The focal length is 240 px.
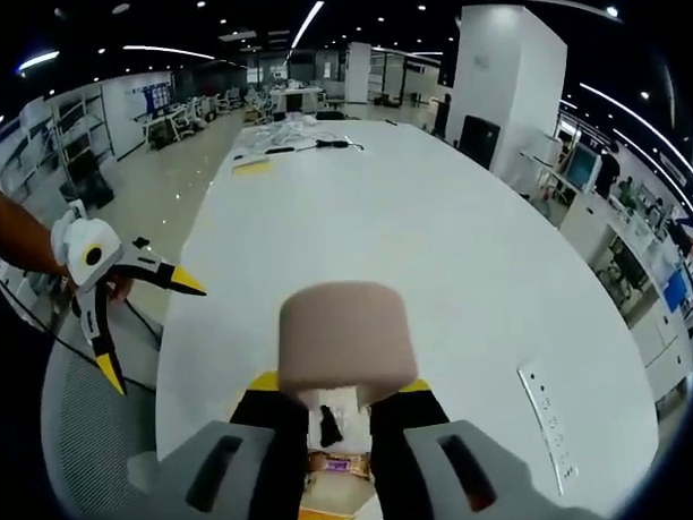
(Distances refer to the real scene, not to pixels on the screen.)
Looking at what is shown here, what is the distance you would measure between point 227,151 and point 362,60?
168.56 inches

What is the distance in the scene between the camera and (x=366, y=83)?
16.488ft

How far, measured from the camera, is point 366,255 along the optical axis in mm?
475

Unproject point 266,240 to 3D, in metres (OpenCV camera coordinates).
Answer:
(-0.171, -0.042, 0.492)

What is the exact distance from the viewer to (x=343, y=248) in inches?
19.14

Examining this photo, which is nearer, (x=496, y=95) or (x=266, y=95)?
(x=496, y=95)

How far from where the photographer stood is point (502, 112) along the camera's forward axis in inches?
70.64

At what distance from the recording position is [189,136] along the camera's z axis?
4365 mm

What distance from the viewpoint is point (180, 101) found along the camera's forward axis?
14.938 ft

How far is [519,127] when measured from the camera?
5.925ft

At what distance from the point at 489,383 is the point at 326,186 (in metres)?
0.63

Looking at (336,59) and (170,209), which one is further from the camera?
(336,59)

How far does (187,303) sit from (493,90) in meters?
3.07

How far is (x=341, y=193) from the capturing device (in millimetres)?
655

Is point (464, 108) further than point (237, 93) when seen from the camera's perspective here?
No

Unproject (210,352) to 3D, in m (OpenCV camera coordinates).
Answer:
(-0.207, 0.141, 0.301)

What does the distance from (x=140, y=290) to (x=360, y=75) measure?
6.47m
